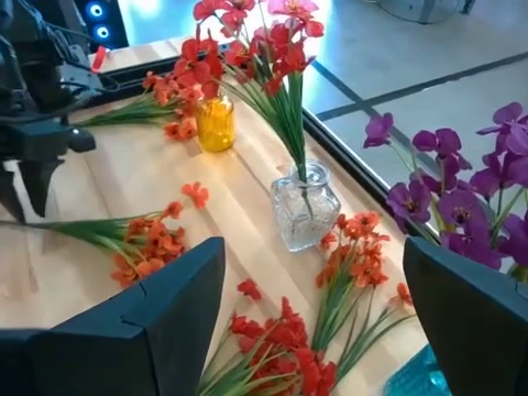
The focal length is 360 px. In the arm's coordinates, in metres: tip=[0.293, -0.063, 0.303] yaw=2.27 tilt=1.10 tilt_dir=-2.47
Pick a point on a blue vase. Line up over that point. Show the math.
Blue vase: pixel (417, 380)
Where the gripper would land: below the picture
Error right in the picture ≈ 0.111 m
Error up in the picture ≈ 0.028 m
Picture right, in the arm's axes = (cos(yaw), sin(yaw)) = (cos(2.27), sin(2.27)) = (-0.644, 0.765)
Picture up, in the arm's axes = (-sin(yaw), cos(yaw)) = (-0.765, -0.644)
Move = error right × picture right + error up × picture up = 0.111 × (-0.644, 0.765) + 0.028 × (-0.765, -0.644) = (-0.093, 0.067) m
New position = tip + move = (0.293, -0.063) + (-0.093, 0.067) = (0.200, 0.004) m
Distance to move = √((-0.093)² + 0.067²) = 0.115 m
Lined up before the move (within 0.02 m)? 0.115 ≥ 0.02, so no
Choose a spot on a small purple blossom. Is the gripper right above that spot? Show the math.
Small purple blossom: pixel (377, 130)
Where the gripper would land: below the picture
Error right in the picture ≈ 0.057 m
Error up in the picture ≈ 0.153 m
Picture right, in the arm's axes = (cos(yaw), sin(yaw)) = (cos(2.27), sin(2.27)) = (-0.644, 0.765)
Picture up, in the arm's axes = (-sin(yaw), cos(yaw)) = (-0.765, -0.644)
Move = error right × picture right + error up × picture up = 0.057 × (-0.644, 0.765) + 0.153 × (-0.765, -0.644) = (-0.154, -0.055) m
New position = tip + move = (0.293, -0.063) + (-0.154, -0.055) = (0.139, -0.118) m
Distance to move = √((-0.154)² + (-0.055)²) = 0.164 m
Lined up (within 0.02 m)? 0.164 ≥ 0.02, so no
